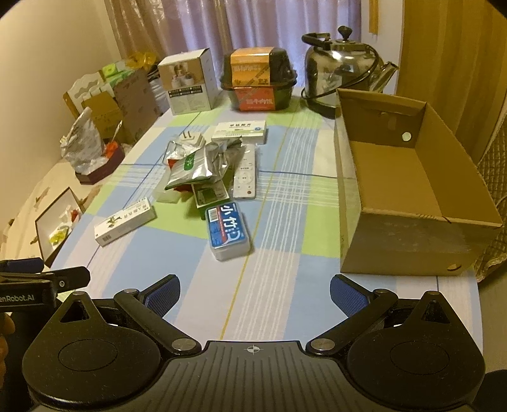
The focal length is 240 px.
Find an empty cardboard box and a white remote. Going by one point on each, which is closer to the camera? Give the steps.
Empty cardboard box: at (409, 187), depth ≈ 39.0 cm
White remote: at (246, 173), depth ≈ 44.3 cm
Comparison: 39.0 < 44.3
Closer: empty cardboard box
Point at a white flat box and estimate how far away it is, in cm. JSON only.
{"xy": [240, 131], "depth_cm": 52.1}
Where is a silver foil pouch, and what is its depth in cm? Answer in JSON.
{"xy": [196, 165], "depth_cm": 35.7}
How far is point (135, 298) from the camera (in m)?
0.08
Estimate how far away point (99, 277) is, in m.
0.34
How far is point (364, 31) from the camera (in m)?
0.91
